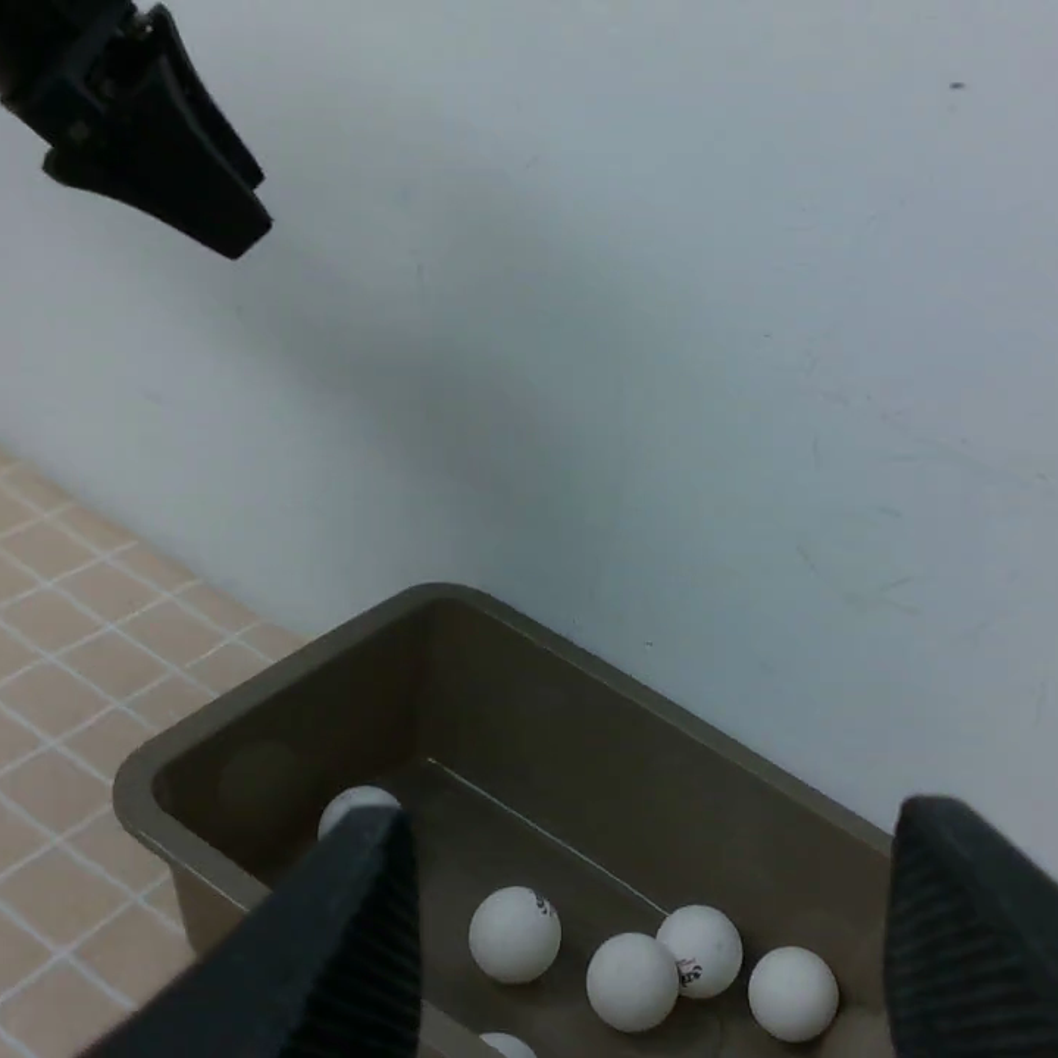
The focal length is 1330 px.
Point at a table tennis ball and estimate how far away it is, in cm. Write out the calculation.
Position in the image: (516, 916)
Opposite edges: (488, 975), (540, 897)
Span in pixels = sqrt((540 - 488)^2 + (975 - 897)^2) = 94 px
Physical span: about 4.0 cm
Depth = focal length * physical span / span in pixels = 1330 * 4.0 / 94 = 56.6 cm
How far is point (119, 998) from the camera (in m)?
0.539
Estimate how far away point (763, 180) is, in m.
0.529
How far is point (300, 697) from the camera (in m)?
0.599
